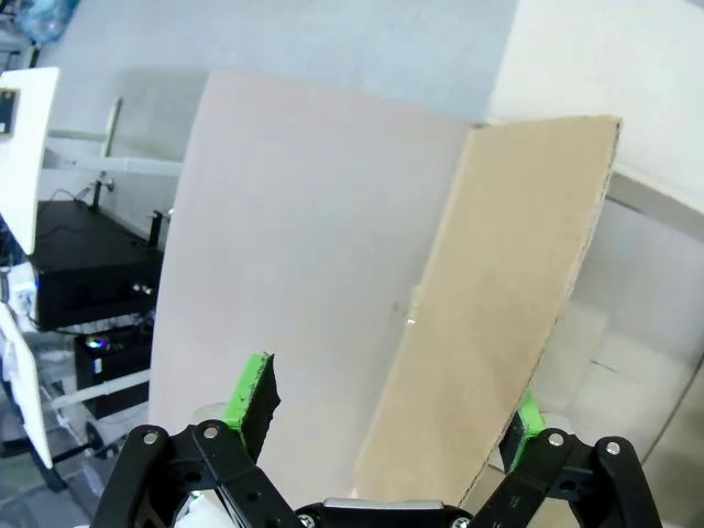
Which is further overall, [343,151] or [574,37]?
[343,151]

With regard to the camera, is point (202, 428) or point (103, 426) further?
point (103, 426)

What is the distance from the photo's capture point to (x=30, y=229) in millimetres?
907

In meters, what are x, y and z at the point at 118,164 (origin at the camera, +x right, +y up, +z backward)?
(-0.815, 0.367, -1.195)

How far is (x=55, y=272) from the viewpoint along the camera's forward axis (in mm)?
1114

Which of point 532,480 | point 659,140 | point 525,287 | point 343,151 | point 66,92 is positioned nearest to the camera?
point 532,480

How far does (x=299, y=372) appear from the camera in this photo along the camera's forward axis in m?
0.406

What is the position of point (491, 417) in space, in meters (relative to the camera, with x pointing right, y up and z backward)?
(0.045, -0.048, -0.120)

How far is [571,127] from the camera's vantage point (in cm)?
11.4

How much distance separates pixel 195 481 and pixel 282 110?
36.5cm

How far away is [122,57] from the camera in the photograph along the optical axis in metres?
1.819

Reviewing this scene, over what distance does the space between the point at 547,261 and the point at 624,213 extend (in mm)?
204

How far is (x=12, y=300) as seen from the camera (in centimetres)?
102.8

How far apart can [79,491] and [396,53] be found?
3.446 m

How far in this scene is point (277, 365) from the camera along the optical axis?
1.378ft

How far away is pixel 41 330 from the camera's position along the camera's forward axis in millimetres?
1118

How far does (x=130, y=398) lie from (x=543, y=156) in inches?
82.29

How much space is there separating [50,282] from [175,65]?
1.165 metres

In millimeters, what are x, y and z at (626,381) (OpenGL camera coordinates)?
(217, -88, -257)

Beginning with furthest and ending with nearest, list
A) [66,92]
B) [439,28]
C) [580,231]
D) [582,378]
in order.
[66,92] → [439,28] → [582,378] → [580,231]

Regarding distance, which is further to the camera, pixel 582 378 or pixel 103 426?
pixel 103 426

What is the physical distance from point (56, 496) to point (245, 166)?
3290 millimetres

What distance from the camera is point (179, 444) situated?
94mm
